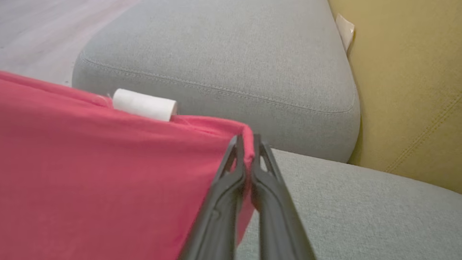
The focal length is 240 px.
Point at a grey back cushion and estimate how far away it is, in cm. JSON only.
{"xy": [224, 46], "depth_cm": 45.7}
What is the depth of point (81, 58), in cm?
42.1
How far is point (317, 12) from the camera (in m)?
0.700
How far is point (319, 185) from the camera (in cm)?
25.7
